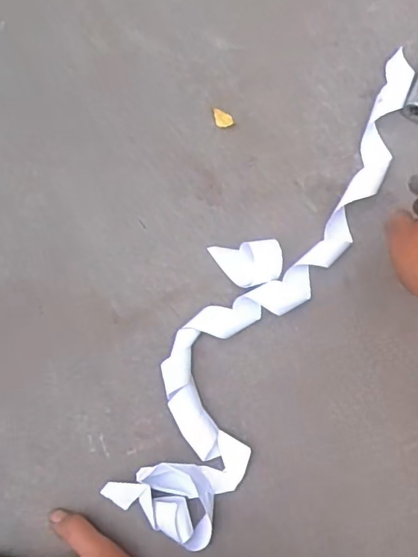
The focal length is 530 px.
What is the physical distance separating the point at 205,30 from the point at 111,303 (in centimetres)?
27.8

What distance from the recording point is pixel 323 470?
17.67 inches

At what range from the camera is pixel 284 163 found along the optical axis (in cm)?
50.5

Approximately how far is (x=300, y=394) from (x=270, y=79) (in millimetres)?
299

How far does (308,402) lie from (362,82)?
1.019ft

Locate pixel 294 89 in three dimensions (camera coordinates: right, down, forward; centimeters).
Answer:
(8.3, -17.9, 51.7)

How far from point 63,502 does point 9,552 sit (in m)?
0.056

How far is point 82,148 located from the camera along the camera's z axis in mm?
522

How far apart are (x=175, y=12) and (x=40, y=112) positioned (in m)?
0.162

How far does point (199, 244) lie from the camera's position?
1.606 ft

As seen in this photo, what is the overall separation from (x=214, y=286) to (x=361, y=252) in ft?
0.456

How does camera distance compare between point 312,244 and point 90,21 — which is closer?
point 312,244

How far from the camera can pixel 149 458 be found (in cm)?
45.9

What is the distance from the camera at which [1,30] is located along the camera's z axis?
544 millimetres

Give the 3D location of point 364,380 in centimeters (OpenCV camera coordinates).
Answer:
(14.1, 9.3, 46.3)

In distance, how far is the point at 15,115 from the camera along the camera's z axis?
1.728 ft

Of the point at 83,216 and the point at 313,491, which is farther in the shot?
the point at 83,216

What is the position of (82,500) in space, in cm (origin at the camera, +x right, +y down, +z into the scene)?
(-10.8, 19.1, 45.2)

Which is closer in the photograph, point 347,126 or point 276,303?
point 276,303

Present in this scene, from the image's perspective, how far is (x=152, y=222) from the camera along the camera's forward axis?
1.636 feet

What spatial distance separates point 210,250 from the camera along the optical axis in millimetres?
486
